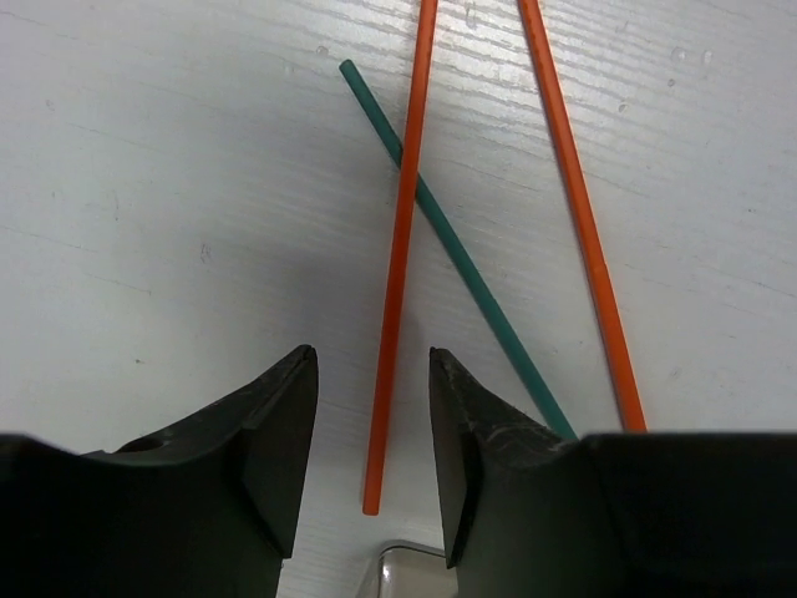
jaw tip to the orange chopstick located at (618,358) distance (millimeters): 86
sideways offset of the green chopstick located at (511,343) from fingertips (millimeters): right 47
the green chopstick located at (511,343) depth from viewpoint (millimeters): 168
